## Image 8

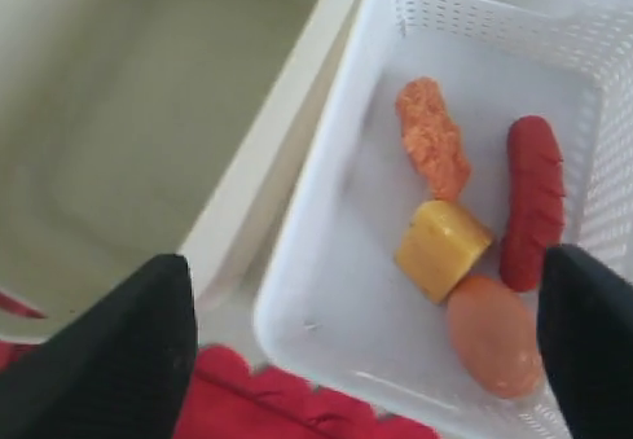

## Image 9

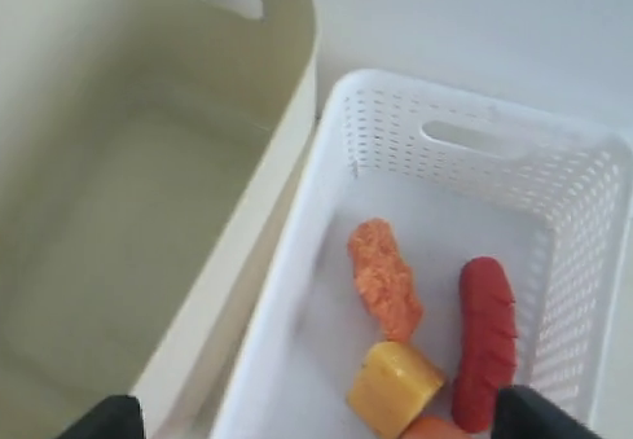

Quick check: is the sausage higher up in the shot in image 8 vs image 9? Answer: Yes
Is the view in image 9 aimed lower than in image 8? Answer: No
